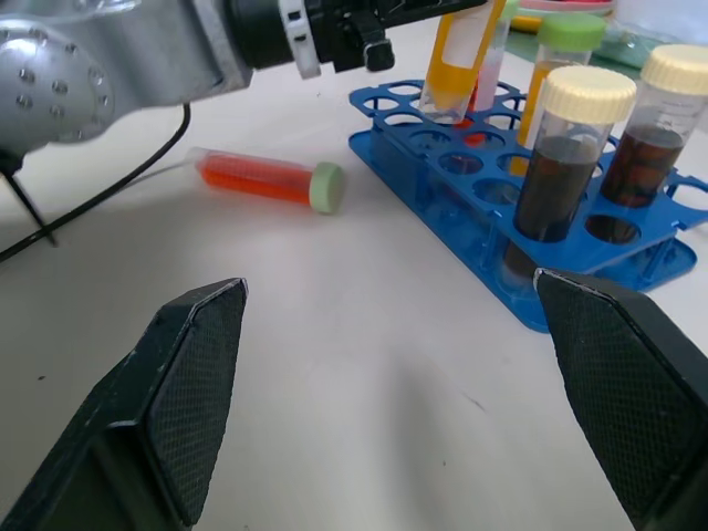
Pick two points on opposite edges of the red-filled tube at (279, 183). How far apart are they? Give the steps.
Real size ≈ 10.2 cm
Opposite edges: (201, 176), (342, 190)
Size in pixels = √((342 − 201)² + (190 − 176)²) = 142 px
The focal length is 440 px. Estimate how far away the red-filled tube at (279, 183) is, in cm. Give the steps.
Depth = focal length × real size ÷ size in pixels = 440 × 10.2 ÷ 142 = 31.6 cm
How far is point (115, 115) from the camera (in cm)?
20.0
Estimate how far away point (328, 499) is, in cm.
15.7
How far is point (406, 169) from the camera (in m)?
0.301
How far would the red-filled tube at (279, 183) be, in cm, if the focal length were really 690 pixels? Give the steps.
Depth = focal length × real size ÷ size in pixels = 690 × 10.2 ÷ 142 = 49.6 cm
